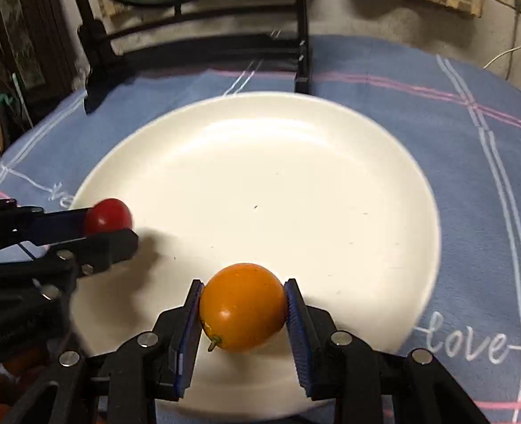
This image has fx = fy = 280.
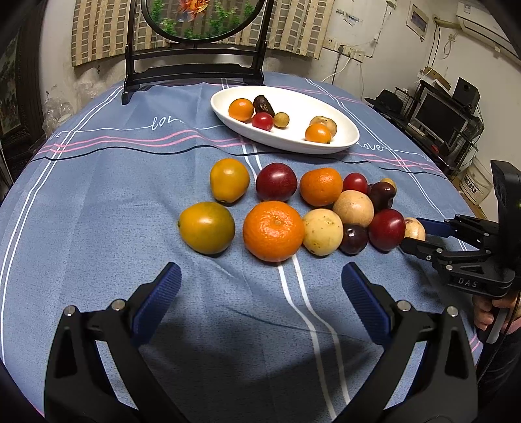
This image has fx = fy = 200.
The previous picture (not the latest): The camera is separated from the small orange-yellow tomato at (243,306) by 9.1 centimetres.
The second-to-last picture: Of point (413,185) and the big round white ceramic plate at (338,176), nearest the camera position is point (413,185).
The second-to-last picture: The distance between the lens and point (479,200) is 17.3 centimetres.
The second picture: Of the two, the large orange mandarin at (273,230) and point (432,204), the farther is point (432,204).
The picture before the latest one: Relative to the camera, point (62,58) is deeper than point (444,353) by 87.6 centimetres.
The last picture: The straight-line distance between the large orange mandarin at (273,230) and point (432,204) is 32.4 centimetres.
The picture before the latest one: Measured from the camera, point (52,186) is 24.5 centimetres away.
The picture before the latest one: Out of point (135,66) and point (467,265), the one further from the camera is point (135,66).
